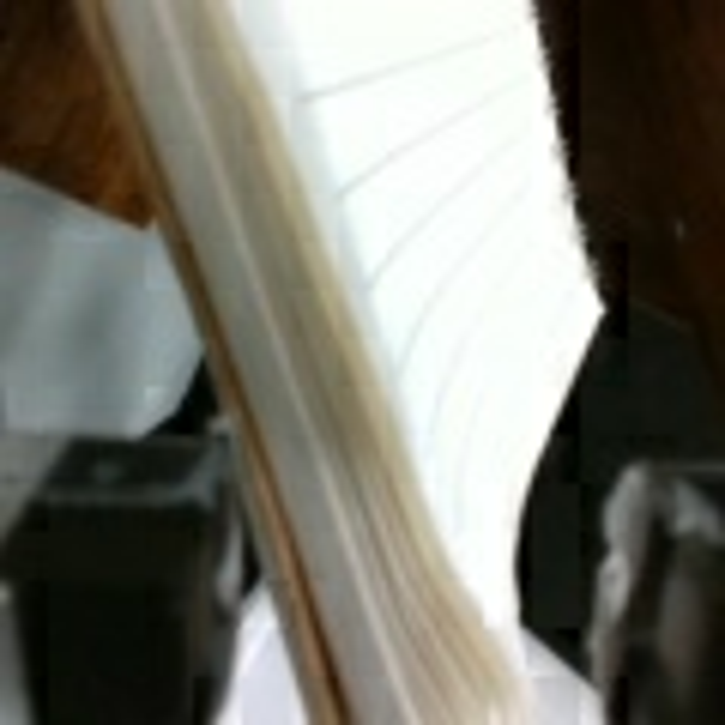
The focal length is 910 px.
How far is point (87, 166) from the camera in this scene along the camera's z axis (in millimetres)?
320

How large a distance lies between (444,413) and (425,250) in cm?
1.9

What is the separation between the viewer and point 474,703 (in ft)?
0.270

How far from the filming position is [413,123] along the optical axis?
10.5cm

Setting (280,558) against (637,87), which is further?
(637,87)

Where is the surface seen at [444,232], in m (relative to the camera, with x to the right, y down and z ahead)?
(0.006, -0.019, 0.110)

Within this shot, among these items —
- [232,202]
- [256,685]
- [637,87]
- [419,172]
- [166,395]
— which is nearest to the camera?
[232,202]

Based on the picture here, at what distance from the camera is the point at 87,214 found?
367 millimetres

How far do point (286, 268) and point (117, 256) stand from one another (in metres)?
0.366

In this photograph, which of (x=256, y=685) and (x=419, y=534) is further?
(x=256, y=685)

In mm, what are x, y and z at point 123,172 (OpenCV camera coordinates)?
(-101, -83, 347)

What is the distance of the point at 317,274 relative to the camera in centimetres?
6.8

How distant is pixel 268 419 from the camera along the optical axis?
0.073m

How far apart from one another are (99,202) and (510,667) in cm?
30.1

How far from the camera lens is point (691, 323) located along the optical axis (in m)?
0.360

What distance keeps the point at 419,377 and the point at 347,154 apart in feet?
0.075

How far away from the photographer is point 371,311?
0.082m

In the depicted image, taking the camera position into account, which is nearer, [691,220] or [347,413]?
[347,413]

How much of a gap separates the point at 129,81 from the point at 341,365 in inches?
0.98

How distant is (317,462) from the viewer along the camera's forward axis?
2.89 inches

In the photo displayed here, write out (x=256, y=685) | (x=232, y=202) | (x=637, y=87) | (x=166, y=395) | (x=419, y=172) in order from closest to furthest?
1. (x=232, y=202)
2. (x=419, y=172)
3. (x=256, y=685)
4. (x=637, y=87)
5. (x=166, y=395)

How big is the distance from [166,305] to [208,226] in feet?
1.443

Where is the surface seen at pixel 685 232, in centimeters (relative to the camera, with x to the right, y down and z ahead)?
(10.5, -5.7, 33.2)
